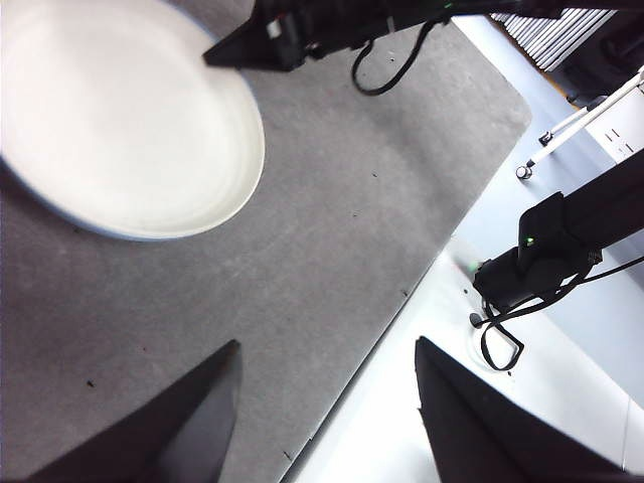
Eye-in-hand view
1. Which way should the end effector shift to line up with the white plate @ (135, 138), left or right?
left
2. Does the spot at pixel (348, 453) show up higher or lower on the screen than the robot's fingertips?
lower
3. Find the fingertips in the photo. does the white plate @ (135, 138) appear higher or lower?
higher
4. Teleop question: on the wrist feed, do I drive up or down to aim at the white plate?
up
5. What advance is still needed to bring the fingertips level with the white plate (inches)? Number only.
10.7
